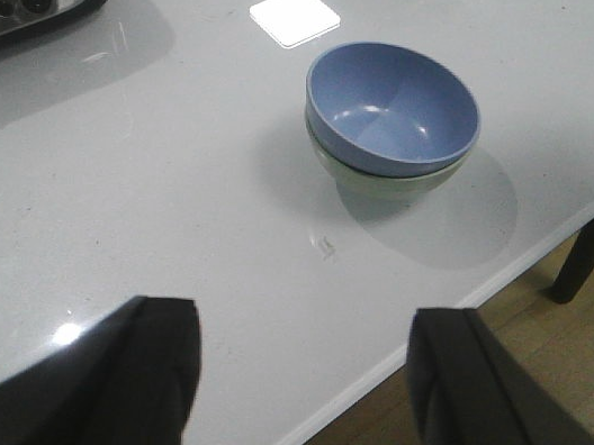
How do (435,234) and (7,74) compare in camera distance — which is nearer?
(435,234)

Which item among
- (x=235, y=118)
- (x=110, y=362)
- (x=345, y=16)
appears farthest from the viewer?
(x=345, y=16)

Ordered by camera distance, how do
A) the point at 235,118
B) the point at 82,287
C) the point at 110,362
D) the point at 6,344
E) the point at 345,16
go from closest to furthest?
1. the point at 110,362
2. the point at 6,344
3. the point at 82,287
4. the point at 235,118
5. the point at 345,16

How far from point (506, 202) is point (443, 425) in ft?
1.290

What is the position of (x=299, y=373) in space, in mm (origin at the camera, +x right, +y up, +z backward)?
(2, -100, -368)

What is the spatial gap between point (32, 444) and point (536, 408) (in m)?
0.068

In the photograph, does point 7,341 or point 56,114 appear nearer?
point 7,341

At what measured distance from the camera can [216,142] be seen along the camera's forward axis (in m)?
0.491

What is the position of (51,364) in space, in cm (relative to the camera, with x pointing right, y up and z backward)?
(-3.8, -2.2, -8.7)

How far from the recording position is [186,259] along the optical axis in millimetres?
422

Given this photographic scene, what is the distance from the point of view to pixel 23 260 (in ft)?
1.390

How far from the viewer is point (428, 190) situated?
411 millimetres

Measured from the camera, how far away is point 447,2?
23.89 inches

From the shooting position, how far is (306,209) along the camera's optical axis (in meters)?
0.446

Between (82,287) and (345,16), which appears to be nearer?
(82,287)

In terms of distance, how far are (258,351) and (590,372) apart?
1.035 m

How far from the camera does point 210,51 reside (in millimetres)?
565

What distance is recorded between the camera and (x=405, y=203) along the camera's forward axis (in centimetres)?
44.8

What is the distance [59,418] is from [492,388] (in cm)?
6.3

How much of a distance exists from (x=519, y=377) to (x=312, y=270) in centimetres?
32.8

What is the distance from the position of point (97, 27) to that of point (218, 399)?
426mm

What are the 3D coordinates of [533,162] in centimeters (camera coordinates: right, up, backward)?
(20.4, 5.2, -47.1)

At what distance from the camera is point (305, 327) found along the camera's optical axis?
388mm
